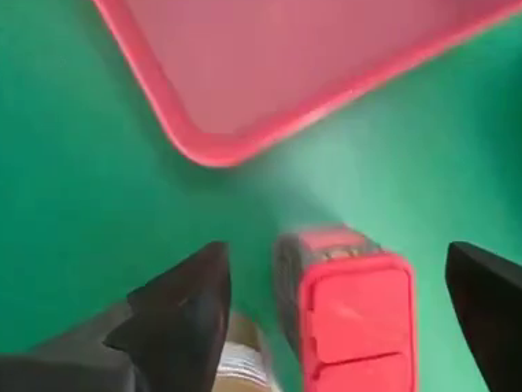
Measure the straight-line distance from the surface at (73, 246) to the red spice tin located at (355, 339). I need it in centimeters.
14.7

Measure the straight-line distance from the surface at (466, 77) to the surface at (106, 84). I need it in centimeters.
19.2

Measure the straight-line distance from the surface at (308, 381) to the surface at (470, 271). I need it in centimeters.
7.8

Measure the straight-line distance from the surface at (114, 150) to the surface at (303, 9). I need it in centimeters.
12.0

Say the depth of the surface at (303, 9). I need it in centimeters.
22.9

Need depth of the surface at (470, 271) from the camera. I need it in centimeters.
9.2

